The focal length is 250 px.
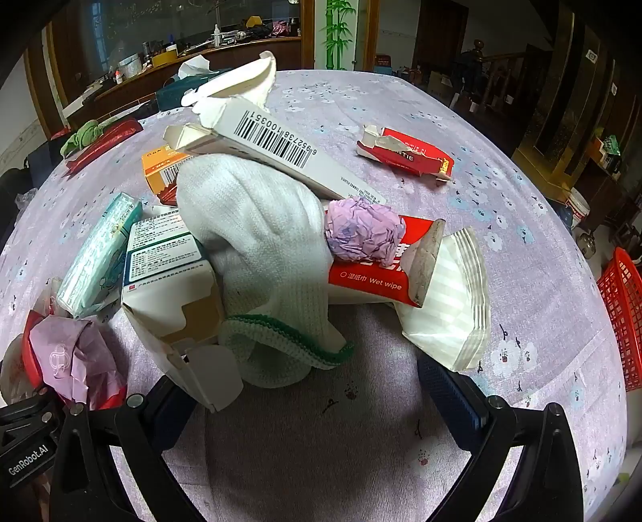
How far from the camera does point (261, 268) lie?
8.1 centimetres

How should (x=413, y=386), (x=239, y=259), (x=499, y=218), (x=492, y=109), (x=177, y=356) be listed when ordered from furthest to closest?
(x=492, y=109)
(x=499, y=218)
(x=413, y=386)
(x=239, y=259)
(x=177, y=356)

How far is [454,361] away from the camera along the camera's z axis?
0.281ft

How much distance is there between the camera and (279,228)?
0.082m

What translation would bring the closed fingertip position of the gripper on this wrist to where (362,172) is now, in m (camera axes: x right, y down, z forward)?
(0.037, -0.125, 0.062)

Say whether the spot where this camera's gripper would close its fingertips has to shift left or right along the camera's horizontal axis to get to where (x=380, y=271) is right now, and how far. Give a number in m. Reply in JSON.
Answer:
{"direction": "right", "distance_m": 0.023}

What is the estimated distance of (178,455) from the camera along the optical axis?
0.265ft

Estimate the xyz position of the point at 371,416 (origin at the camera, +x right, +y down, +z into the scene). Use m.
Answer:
(0.025, 0.062, 0.096)

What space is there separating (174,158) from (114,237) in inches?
4.49

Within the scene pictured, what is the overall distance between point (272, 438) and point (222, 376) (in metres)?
0.043

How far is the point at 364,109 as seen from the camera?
28.8 centimetres

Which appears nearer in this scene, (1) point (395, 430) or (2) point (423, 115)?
(1) point (395, 430)

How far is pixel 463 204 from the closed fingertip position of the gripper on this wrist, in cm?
16.4

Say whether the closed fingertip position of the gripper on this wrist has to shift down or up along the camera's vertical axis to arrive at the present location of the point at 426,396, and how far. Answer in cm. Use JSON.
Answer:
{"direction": "down", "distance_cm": 2.1}

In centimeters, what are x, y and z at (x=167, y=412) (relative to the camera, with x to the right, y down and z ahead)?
(-5.2, 4.7, 6.4)

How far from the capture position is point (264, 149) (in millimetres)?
79

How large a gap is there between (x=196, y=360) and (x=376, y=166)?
202 millimetres

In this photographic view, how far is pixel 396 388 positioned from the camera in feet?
0.338

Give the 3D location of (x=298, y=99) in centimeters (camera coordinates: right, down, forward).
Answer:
(-2.7, -27.5, 30.8)

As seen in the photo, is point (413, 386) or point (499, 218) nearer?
point (413, 386)

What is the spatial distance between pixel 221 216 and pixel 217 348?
44mm

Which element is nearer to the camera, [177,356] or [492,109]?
[177,356]

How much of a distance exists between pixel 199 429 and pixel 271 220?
0.325 ft

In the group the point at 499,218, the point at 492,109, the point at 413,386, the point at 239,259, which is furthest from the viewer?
the point at 492,109

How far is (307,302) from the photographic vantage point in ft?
0.274

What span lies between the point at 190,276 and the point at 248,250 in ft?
0.072

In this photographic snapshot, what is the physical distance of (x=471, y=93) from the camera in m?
1.912
